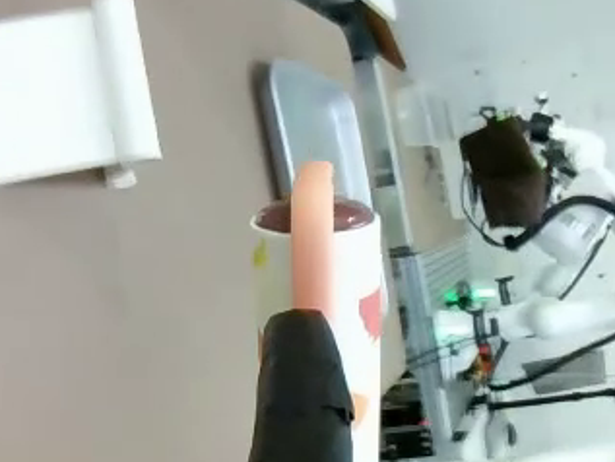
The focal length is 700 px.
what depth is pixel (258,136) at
79.3 cm
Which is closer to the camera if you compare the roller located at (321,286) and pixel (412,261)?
The roller located at (321,286)
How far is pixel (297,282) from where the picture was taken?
17.6 cm
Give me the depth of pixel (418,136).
244.9 cm
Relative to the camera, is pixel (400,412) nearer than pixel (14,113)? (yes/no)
No
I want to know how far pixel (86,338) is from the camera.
46.3 cm
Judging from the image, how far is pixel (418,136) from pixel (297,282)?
233.3 cm
